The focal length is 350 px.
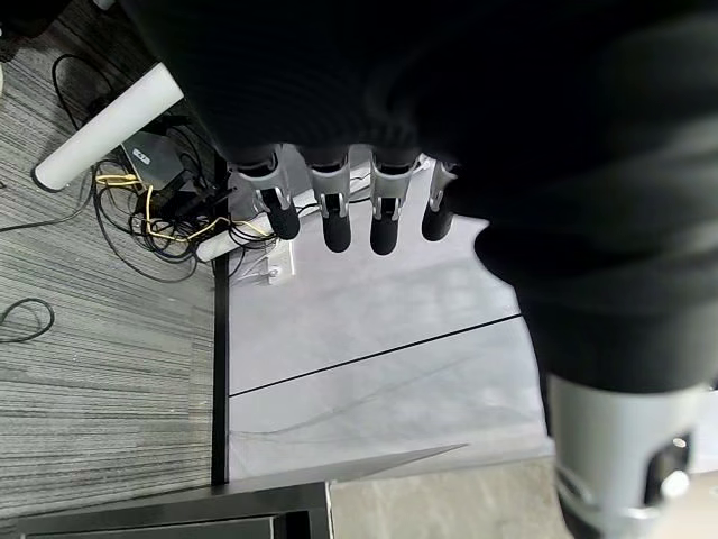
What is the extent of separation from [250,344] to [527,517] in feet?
2.46

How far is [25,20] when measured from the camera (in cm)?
59.4

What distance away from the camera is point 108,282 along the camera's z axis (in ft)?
2.37

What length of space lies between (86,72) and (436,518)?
111.0 centimetres

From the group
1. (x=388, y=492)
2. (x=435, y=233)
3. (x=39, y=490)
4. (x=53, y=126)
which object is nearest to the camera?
(x=435, y=233)

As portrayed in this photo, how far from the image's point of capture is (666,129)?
0.04 m

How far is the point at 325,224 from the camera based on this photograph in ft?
0.57

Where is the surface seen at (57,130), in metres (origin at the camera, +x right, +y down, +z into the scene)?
(-0.629, -0.332, 0.710)

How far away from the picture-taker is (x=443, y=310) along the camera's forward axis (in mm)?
706

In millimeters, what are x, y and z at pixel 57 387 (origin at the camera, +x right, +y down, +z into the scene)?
(-526, 164, 597)

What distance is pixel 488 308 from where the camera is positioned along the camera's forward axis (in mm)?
676

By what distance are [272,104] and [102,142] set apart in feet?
2.44

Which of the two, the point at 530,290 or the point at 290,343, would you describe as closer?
the point at 530,290

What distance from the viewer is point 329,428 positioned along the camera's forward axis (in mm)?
713

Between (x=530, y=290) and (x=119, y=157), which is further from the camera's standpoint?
(x=119, y=157)

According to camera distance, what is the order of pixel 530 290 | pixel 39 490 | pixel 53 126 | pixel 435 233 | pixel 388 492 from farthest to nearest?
pixel 53 126 → pixel 39 490 → pixel 388 492 → pixel 435 233 → pixel 530 290

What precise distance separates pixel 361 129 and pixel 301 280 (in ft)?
2.66

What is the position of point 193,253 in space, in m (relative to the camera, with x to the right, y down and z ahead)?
(-0.442, -0.100, 0.901)

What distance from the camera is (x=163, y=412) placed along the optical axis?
0.74m

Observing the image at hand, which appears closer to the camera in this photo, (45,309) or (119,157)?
(45,309)

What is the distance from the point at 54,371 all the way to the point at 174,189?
0.43 meters

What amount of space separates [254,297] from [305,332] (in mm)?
190

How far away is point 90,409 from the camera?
632mm
